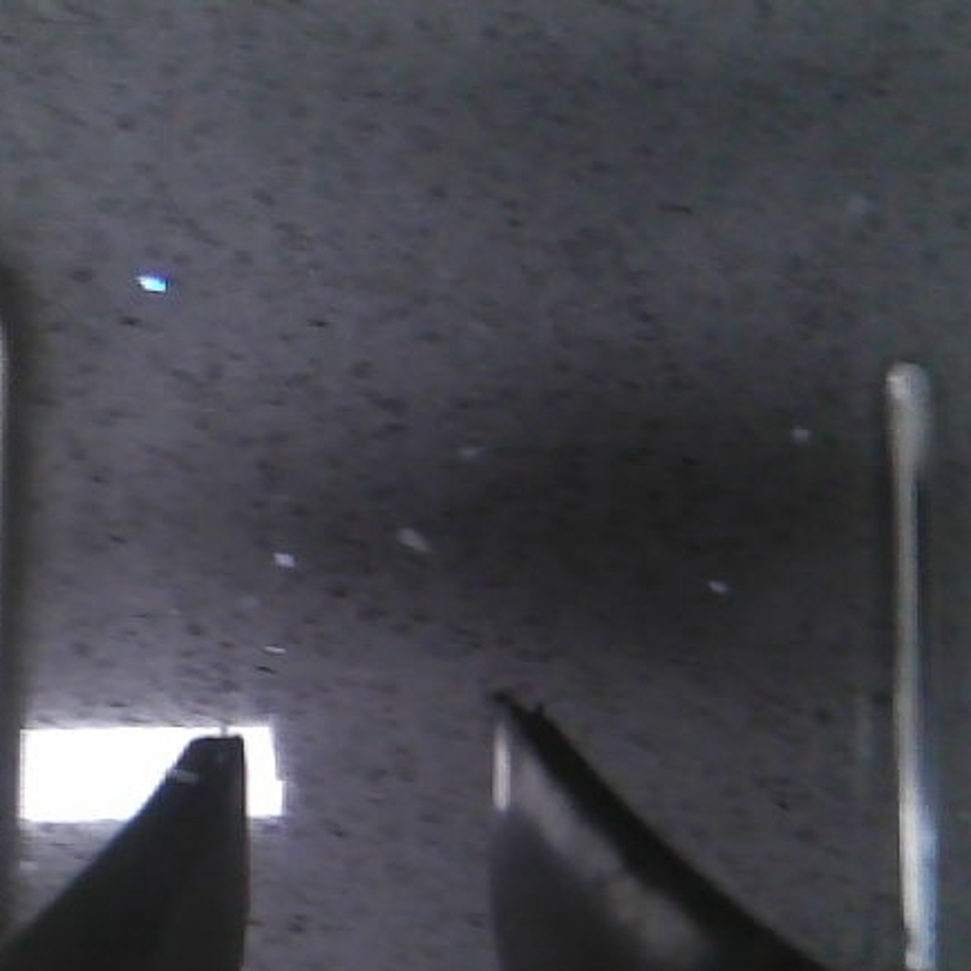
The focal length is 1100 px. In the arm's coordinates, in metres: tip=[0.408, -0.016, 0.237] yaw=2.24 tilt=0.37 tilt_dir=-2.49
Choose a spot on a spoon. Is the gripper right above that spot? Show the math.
Spoon: pixel (909, 670)
Spot straight below the gripper: (373, 667)
Gap right in the picture: about 0.117 m
Gap up in the picture: about -0.003 m
Picture right, in the arm's axes = (cos(yaw), sin(yaw)) = (cos(2.24), sin(2.24)) = (-0.620, 0.784)
Picture up, in the arm's axes = (-sin(yaw), cos(yaw)) = (-0.784, -0.620)
Move = gap right * picture right + gap up * picture up = 0.117 * (-0.620, 0.784) + (-0.003) * (-0.784, -0.620) = (-0.070, 0.094) m
Goal = tip + move = (0.408, -0.016) + (-0.070, 0.094) = (0.338, 0.078) m
Length of the move = sqrt((-0.070)^2 + 0.094^2) = 0.117 m
Lined up (within 0.02 m)? 0.117 >= 0.02, so no
